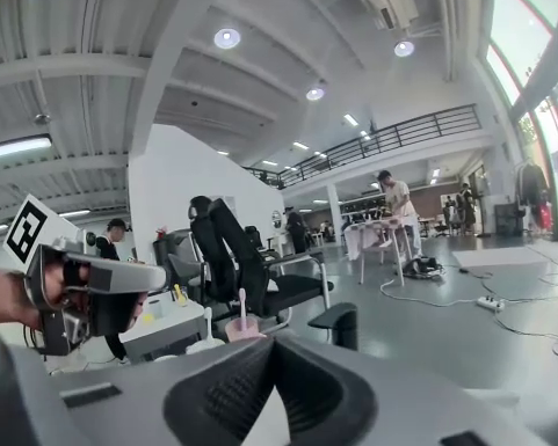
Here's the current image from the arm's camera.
Length of the straight line joining pixel 375,134 and pixel 364,328?
(A) 1.36 m (B) 2.89 m (C) 6.13 m (D) 0.64 m
-> (C) 6.13 m
What is the depth separation between pixel 147,139 and pixel 375,134, the farther of the two?
(A) 3.25 m (B) 2.00 m
-> (A) 3.25 m
Which of pixel 223,191 or pixel 268,95 is the shorter distance from the camera?
(A) pixel 268,95 (B) pixel 223,191
-> (B) pixel 223,191
How far away does pixel 340,283 sit from the point where this was shot?
(A) 1.10 m (B) 2.19 m (C) 4.38 m
-> (B) 2.19 m
